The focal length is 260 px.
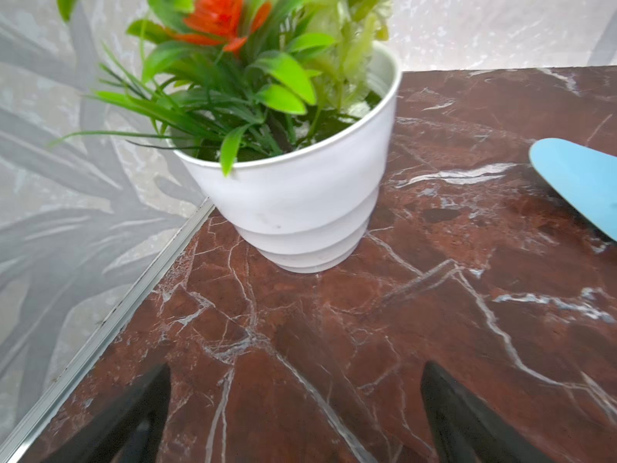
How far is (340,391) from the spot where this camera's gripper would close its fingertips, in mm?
75

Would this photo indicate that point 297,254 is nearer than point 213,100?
No

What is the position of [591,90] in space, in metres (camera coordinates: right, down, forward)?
(0.279, -0.130, 0.272)

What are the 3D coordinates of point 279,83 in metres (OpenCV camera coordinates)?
(-0.011, -0.051, 0.095)

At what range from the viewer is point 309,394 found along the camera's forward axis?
0.512ft

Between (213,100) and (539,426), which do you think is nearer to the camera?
(213,100)

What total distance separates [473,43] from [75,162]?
1.544 feet

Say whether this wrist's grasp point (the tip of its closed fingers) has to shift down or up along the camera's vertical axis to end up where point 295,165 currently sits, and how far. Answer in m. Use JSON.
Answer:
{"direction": "up", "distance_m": 0.076}

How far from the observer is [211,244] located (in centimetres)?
24.3

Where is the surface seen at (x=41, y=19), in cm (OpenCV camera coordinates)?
(-20.4, -15.1, 18.6)

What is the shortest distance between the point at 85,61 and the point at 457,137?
35.1cm

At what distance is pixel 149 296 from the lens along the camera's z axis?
0.721 feet

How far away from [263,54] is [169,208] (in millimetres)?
269

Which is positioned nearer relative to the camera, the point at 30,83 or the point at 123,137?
the point at 30,83

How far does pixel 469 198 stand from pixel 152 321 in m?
0.276

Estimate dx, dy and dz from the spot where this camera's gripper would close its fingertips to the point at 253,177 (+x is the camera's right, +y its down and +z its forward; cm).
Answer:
(-1.8, -7.2, 1.5)

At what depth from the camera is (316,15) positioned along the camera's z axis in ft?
0.399

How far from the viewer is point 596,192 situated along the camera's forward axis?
18.5 centimetres

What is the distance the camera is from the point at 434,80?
1.117 feet

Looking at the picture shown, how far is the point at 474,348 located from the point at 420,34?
0.379 metres

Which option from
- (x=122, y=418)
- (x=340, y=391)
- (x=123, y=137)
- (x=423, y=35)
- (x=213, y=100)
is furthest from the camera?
(x=423, y=35)

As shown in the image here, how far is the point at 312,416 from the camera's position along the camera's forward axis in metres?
0.149

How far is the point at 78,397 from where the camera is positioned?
0.178 metres

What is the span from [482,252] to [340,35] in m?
0.162

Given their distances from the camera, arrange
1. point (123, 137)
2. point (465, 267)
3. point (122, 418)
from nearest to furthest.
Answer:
1. point (122, 418)
2. point (465, 267)
3. point (123, 137)

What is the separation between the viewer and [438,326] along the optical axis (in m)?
0.167

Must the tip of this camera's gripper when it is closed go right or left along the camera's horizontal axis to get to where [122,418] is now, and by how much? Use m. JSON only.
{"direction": "left", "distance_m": 0.045}
